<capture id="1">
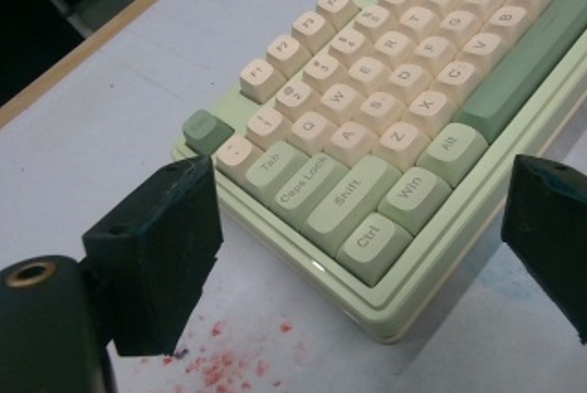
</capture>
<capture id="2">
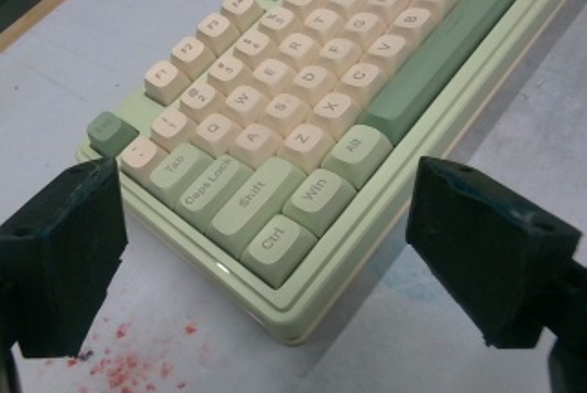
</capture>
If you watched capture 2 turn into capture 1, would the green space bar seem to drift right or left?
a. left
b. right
b

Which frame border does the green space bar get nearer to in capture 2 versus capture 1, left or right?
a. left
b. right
a

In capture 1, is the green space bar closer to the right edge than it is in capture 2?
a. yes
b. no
a

